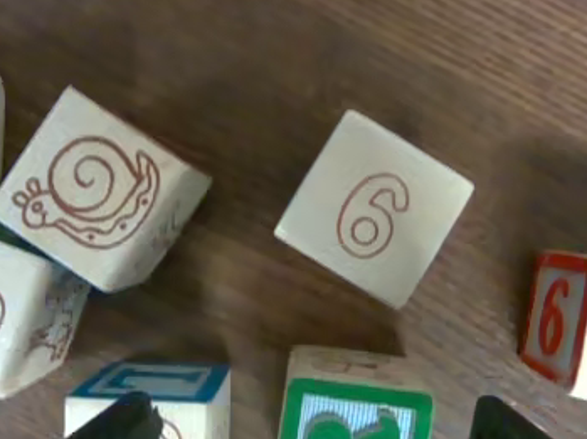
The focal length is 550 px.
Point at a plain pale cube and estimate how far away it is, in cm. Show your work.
Pixel: (379, 199)
Opposite edges: (309, 170), (439, 248)
Apparent size = √((439 - 309)² + (248 - 170)²) = 152 px
Actual size ≈ 3.0 cm
Depth = focal length × actual size / apparent size = 550 × 3.0 / 152 = 10.9 cm
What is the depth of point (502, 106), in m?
0.14
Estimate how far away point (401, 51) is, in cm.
14.1
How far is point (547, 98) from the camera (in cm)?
14.2
